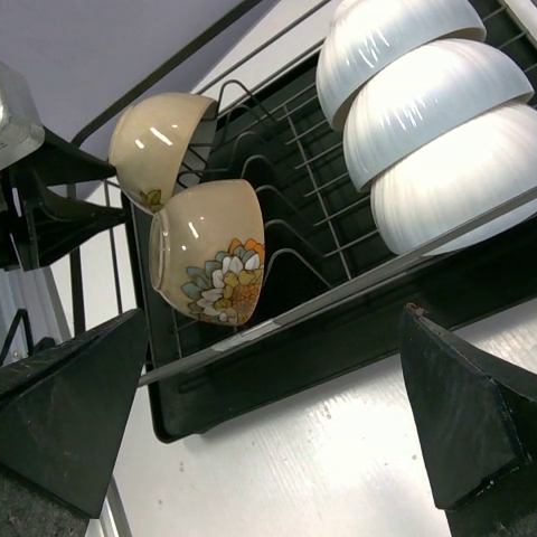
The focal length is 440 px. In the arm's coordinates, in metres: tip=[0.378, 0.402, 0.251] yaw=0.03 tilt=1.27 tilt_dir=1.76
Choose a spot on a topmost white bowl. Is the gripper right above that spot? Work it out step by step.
Topmost white bowl: at (401, 39)
Spot straight below the gripper: (420, 383)
Error right in the image ~ 0.041 m (measured in the arm's xy plane; from this camera angle, the point appears left of the landing spot)
Error up in the image ~ 0.180 m
Image right, in the arm's axes = (cos(yaw), sin(yaw)) = (cos(0.03), sin(0.03)) = (1.000, 0.030)
Image up, in the arm's axes = (-sin(yaw), cos(yaw)) = (-0.030, 1.000)
Move = error right * image right + error up * image up = 0.041 * (1.000, 0.030) + 0.180 * (-0.030, 1.000) = (0.036, 0.181) m
Goal = tip + move = (0.378, 0.402) + (0.036, 0.181) = (0.414, 0.583) m
Distance to move = sqrt(0.036**2 + 0.181**2) = 0.185 m
Lined up (within 0.02 m)? 0.185 >= 0.02, so no
